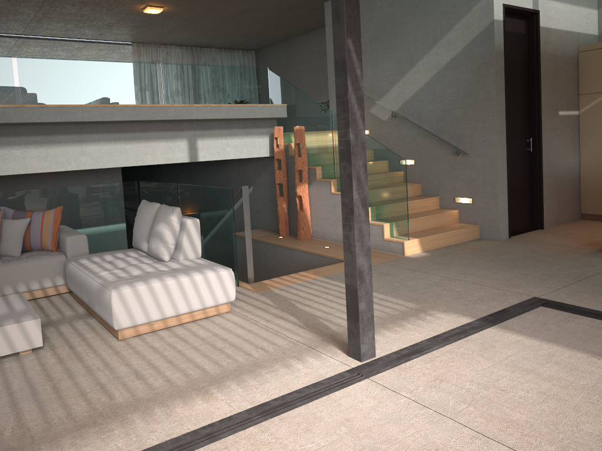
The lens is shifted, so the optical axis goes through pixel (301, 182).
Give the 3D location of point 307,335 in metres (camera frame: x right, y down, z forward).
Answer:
(0.05, 1.10, 3.73)

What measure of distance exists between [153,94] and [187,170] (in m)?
4.30

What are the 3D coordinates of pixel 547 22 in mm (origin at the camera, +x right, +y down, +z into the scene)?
(3364, -2181, 7103)

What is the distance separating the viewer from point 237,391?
2.94 m

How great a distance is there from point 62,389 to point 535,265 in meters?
4.42

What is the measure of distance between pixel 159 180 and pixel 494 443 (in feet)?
35.9

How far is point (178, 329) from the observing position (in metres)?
4.01

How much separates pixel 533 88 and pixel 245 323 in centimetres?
528

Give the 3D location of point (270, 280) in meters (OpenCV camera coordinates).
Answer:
(-0.31, 1.01, 5.27)

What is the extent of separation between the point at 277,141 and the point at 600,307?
201 inches

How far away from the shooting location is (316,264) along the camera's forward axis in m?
6.55

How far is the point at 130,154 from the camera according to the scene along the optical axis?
22.0ft

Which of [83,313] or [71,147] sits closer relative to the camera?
[83,313]

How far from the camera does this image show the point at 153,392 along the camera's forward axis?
9.77 feet

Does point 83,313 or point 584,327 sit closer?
point 584,327

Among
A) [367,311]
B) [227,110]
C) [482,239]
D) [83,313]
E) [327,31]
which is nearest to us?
[367,311]

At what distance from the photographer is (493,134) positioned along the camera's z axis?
21.5 feet

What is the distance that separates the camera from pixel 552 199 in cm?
732

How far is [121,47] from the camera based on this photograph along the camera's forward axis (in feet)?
47.3

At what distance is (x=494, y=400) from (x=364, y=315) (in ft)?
2.82

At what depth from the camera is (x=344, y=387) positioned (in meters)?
2.95

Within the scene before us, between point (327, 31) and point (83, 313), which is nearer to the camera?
point (83, 313)

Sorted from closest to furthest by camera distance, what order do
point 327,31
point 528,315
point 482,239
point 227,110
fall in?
point 528,315 → point 482,239 → point 227,110 → point 327,31
